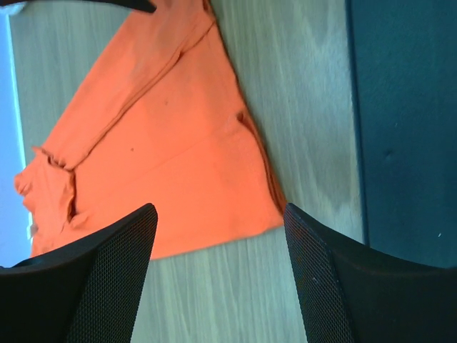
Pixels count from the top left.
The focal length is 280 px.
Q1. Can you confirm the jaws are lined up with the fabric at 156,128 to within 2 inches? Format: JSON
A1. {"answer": false}

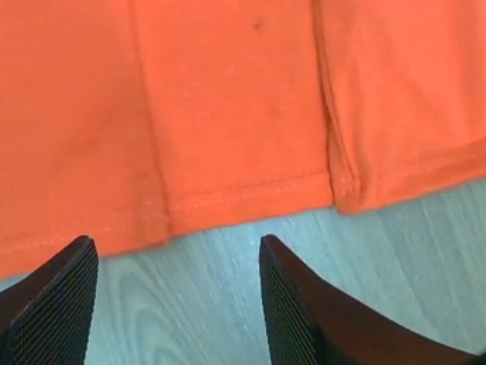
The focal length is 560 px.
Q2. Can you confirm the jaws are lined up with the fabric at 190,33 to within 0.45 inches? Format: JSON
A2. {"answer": false}

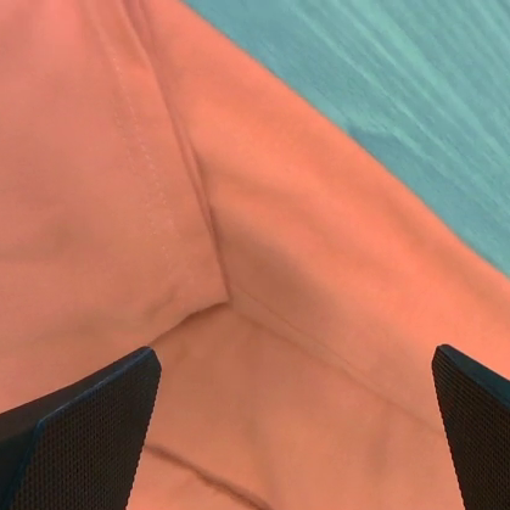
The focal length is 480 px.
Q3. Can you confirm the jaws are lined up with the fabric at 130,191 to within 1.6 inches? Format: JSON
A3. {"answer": false}

